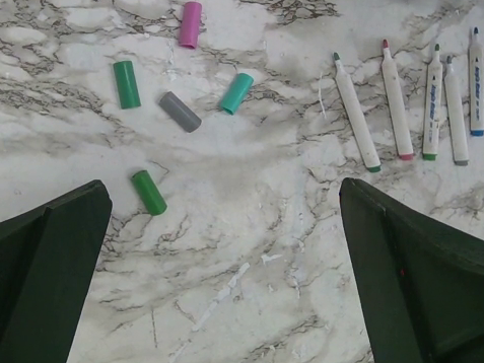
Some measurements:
Query: From the camera's angle, does the white pen @ [344, 82] head right if it's pushed at the magenta cap @ [189, 37]?
Result: No.
Query: Should a gripper that must stay clear of the magenta cap @ [189, 37] avoid moving right from the white pen @ [344, 82], as seen by the camera?
Result: No.
